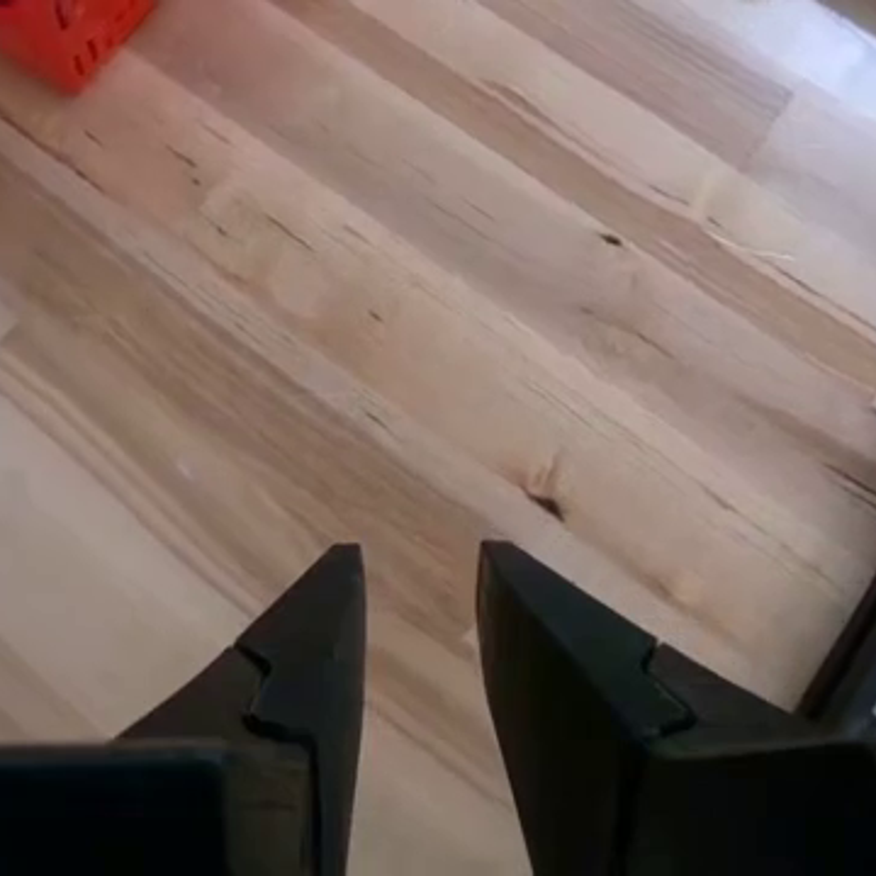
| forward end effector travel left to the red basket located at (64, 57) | 7.0 in. |
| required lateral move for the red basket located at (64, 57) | Left. |
